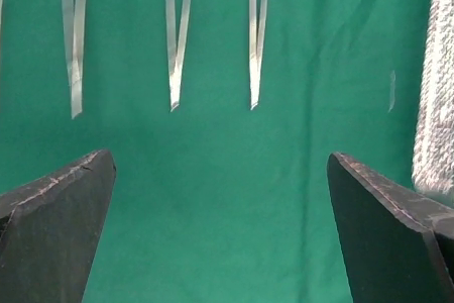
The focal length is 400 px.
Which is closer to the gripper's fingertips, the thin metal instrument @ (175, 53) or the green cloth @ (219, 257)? thin metal instrument
